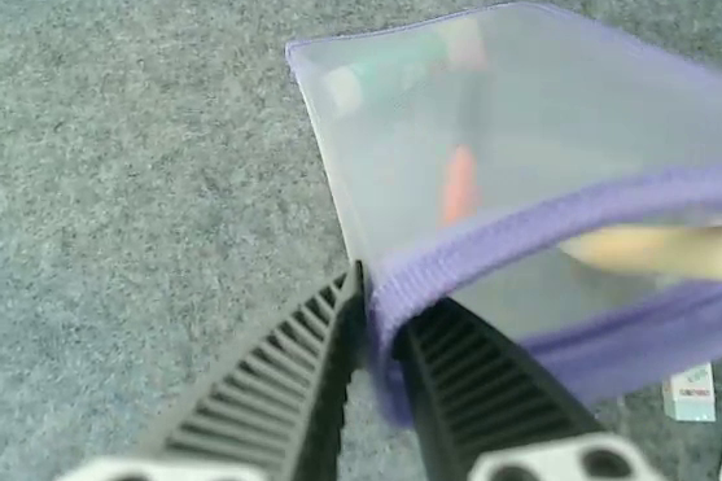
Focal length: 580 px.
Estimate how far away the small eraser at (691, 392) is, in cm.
23.7
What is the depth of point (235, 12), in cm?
30.7
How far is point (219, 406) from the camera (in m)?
0.087
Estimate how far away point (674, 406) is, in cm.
24.9
